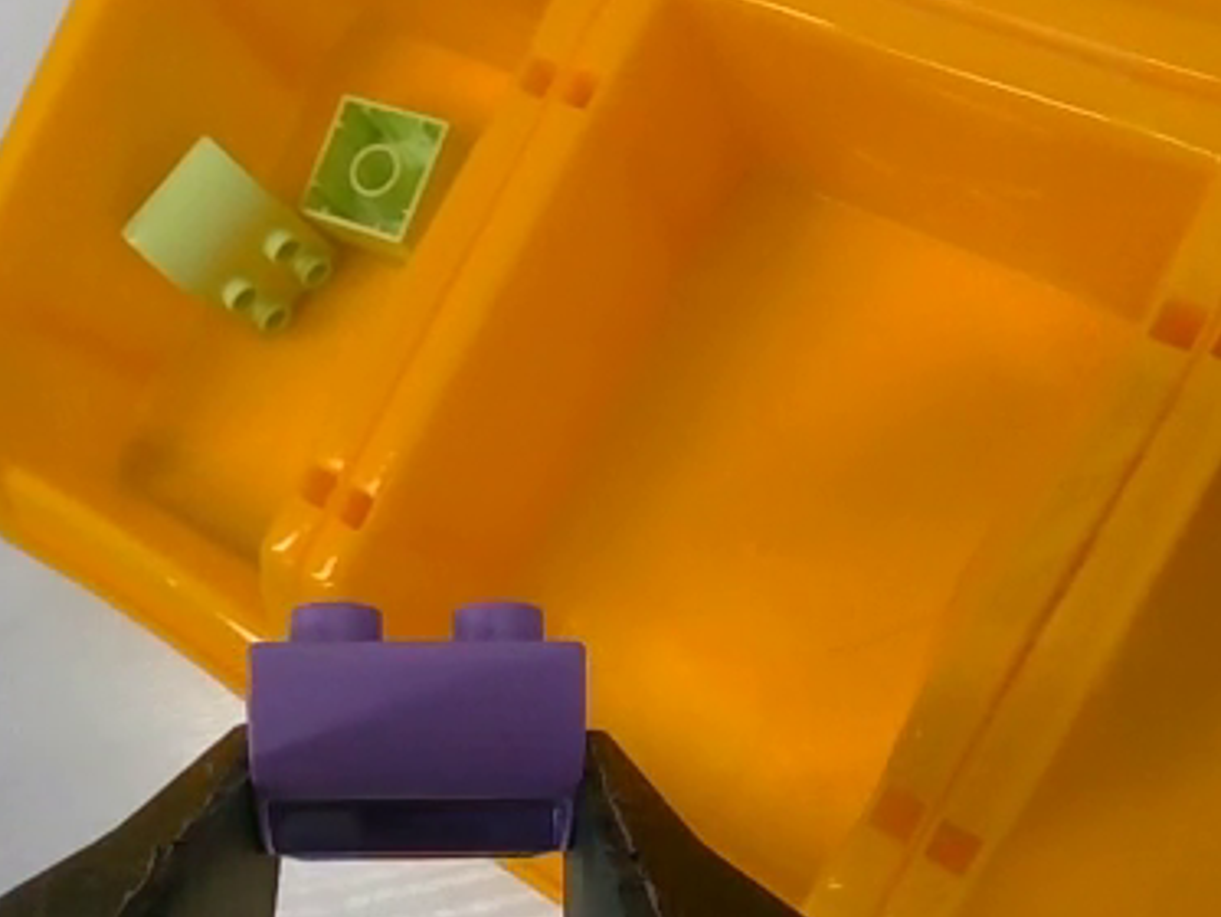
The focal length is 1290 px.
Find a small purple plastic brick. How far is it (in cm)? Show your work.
Position in the image: (417, 741)
Edges: (250, 731), (584, 731)
Span in the image = 584 - 250 = 334 px
True span ≈ 3.2 cm
Distance from the camera = focal length × true span / span in the image = 1290 × 3.2 / 334 = 12.4 cm
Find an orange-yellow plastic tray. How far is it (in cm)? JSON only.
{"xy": [67, 463], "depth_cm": 33.7}
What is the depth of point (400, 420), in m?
0.240
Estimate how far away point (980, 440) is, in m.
0.274
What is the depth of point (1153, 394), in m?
0.196
